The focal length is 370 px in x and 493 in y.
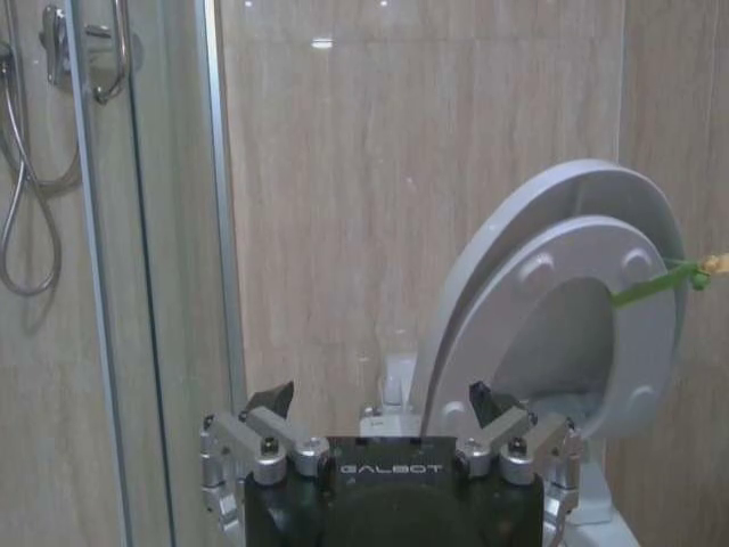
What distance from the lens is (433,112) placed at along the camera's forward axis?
3.233ft

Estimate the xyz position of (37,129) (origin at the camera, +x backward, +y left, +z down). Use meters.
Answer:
(-0.945, 0.835, -0.288)

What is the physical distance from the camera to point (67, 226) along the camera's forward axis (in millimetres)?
967

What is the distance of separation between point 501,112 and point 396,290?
0.462m

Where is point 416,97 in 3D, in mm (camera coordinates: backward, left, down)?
(-977, -137, -362)

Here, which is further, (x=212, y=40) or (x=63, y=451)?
(x=63, y=451)

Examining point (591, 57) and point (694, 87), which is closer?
point (694, 87)

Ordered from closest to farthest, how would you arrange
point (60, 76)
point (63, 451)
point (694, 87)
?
point (694, 87)
point (60, 76)
point (63, 451)

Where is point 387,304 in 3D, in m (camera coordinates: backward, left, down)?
(-1.029, -0.064, 0.053)

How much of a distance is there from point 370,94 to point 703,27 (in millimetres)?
737

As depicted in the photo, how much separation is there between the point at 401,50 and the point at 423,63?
0.203 ft

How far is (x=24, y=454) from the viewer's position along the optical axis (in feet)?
3.299

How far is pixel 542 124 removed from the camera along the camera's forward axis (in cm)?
101.0

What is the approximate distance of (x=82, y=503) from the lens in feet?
3.362

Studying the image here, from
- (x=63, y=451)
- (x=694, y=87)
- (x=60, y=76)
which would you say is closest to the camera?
(x=694, y=87)

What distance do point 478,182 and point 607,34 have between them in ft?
1.499

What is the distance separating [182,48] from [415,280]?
72.5 cm

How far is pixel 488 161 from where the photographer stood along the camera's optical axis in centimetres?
101.2

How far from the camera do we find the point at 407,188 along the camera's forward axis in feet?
3.293

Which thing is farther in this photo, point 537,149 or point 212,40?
point 537,149

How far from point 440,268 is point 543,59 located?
0.505m

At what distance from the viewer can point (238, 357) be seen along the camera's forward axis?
3.336 feet

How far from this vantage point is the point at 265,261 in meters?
1.002
